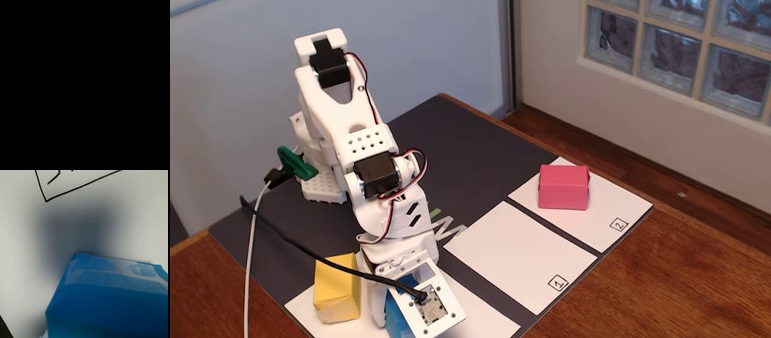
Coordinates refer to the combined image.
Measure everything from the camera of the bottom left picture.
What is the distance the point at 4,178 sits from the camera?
0.198ft

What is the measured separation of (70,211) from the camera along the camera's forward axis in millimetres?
76

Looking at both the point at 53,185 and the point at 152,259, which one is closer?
the point at 53,185

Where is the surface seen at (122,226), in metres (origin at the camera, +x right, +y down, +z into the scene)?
(0.025, -0.018, 0.086)

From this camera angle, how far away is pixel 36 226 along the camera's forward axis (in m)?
0.078

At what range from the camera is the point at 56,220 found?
0.078 metres

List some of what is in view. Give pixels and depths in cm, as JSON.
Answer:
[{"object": "white home paper", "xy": [4, 246], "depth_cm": 8.2}]

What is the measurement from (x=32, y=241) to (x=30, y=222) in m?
0.014

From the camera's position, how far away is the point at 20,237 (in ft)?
0.263

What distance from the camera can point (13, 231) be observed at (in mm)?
77

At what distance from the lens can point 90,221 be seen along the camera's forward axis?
0.266ft

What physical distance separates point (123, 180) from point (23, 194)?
54 mm

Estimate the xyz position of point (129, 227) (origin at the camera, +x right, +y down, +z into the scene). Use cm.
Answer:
(2.9, -1.7, 8.7)

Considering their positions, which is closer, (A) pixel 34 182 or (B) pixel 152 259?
(A) pixel 34 182

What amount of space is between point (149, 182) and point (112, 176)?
2.1 cm

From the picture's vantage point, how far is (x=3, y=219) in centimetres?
7.2
